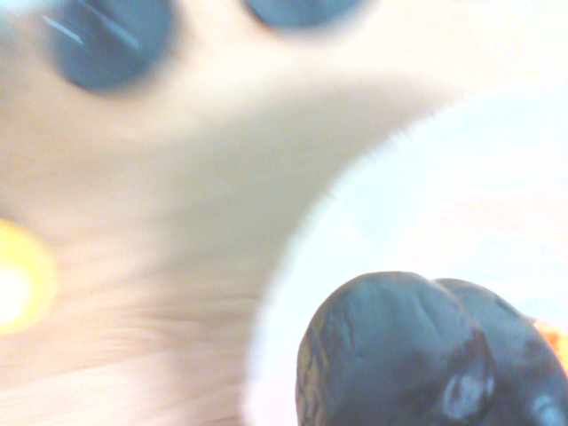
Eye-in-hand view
What's the depth to the surface at (102, 53), in millimeters? Roughly is fine. Spell it out.
three hundred sixty-one millimetres
how far between the surface at (82, 303) and the surface at (174, 261)
Answer in millimeters. Roughly is fine. Spell it out.
sixty-seven millimetres
Is it more than 800 millimetres from the camera to the surface at (280, 84)? Answer yes or no.
no
Please compute the straight-line distance between the surface at (368, 107) and the surface at (519, 35). Answer in millimeters. Roughly is fine. Spell it out.
ninety-nine millimetres
